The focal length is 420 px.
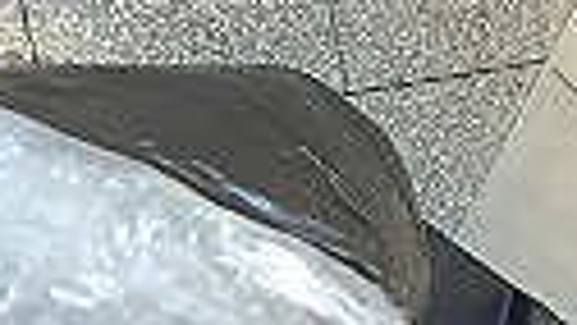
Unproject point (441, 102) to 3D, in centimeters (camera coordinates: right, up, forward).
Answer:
(36.9, 14.3, 97.7)

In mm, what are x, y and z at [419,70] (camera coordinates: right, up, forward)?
(308, 216, 962)

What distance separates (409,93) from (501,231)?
429 mm

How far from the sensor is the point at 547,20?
3.518 feet

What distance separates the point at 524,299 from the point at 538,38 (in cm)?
72.7

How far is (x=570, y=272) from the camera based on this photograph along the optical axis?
3.513 ft

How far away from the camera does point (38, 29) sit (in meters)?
0.777

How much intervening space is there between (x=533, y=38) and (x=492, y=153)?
0.335 meters

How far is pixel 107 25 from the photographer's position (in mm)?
801

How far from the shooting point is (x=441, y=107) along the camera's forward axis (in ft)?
3.202

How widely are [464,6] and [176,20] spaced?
2.229ft

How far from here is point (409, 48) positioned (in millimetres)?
959

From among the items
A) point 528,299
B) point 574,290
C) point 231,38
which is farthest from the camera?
point 574,290

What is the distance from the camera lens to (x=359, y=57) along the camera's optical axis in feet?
3.033

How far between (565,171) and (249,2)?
36.53 inches

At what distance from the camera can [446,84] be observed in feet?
3.220

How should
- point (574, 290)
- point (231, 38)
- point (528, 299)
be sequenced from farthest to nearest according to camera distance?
point (574, 290) → point (231, 38) → point (528, 299)

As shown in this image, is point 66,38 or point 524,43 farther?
point 524,43

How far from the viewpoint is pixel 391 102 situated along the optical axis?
37.05 inches

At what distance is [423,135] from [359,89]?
0.192 metres

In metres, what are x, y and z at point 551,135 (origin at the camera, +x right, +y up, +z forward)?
(0.709, 0.075, 1.064)

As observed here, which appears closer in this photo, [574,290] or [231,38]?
[231,38]

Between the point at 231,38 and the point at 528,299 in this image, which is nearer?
the point at 528,299
